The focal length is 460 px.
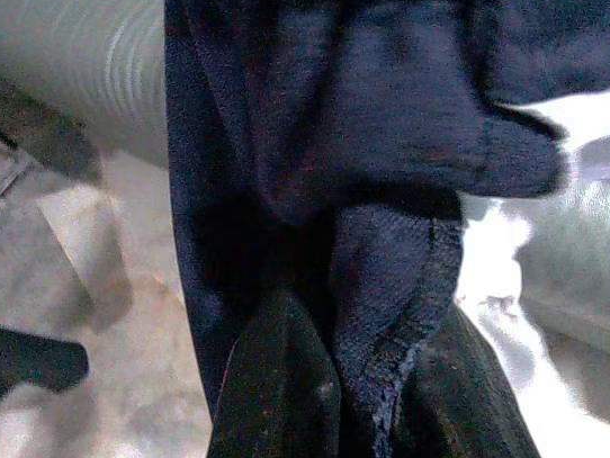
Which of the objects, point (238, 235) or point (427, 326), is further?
point (238, 235)

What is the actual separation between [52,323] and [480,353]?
3.025 feet

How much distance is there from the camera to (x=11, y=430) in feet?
2.493

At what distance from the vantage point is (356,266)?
0.208 feet

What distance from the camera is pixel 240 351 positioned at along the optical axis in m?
0.068

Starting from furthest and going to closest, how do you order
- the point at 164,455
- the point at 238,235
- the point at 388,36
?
the point at 164,455, the point at 238,235, the point at 388,36

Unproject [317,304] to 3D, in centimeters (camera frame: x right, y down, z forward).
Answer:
(0.2, 1.1, 6.9)

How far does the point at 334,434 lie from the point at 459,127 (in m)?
0.044

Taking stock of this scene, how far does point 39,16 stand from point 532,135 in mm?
661

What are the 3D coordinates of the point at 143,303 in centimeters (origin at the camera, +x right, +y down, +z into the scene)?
(-28.8, 13.3, 82.3)

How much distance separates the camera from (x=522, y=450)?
0.054 m

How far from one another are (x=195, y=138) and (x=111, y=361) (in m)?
0.778

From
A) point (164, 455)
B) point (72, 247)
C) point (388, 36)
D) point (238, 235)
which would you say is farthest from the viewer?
point (72, 247)

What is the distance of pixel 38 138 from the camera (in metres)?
1.011

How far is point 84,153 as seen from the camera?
989 mm

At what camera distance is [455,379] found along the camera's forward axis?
0.058m

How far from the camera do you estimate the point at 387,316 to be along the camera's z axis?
0.062 metres

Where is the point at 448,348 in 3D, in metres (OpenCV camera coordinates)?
(0.019, 0.016, 0.061)

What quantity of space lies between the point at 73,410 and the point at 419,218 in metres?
0.852

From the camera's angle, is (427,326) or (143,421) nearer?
(427,326)

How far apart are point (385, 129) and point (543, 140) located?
22 mm

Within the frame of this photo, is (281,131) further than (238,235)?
No

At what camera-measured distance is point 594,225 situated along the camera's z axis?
36.3cm
